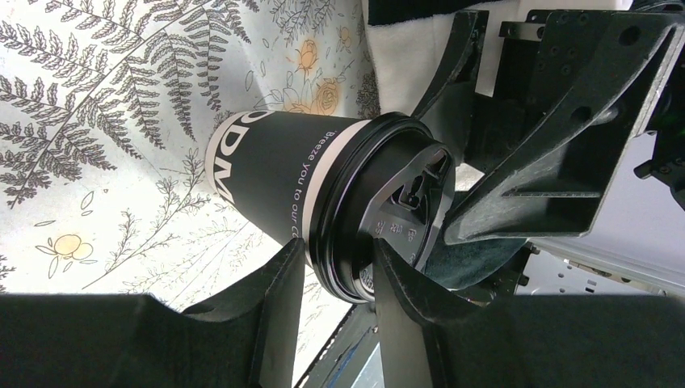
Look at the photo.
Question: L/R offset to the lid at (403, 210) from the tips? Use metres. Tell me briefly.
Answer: For the lid at (403, 210): 0.027m to the right.

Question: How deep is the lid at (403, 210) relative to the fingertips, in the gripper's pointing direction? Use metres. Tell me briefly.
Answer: Roughly 0.009m ahead of the tips.

